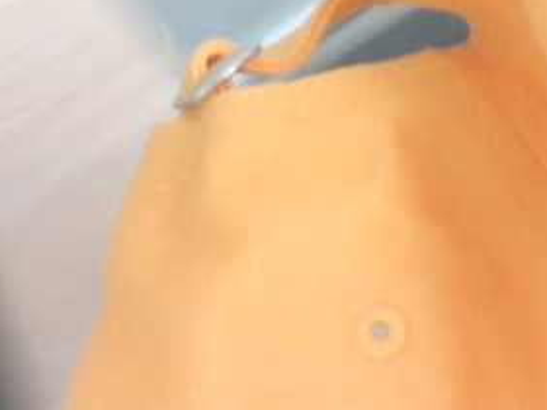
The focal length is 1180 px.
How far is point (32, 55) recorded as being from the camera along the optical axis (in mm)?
474

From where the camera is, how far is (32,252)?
1.495 feet

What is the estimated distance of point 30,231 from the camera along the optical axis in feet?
1.50

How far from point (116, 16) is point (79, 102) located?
0.131 ft

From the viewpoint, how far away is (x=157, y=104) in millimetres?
480

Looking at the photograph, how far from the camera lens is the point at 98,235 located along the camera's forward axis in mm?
464

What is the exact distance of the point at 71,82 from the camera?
0.47 metres

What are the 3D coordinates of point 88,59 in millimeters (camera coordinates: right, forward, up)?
(-73, 478, 58)

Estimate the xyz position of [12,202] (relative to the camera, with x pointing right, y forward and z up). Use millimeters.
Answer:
(-96, 459, 2)

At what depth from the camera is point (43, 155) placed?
1.526 ft

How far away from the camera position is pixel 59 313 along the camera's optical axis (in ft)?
1.49
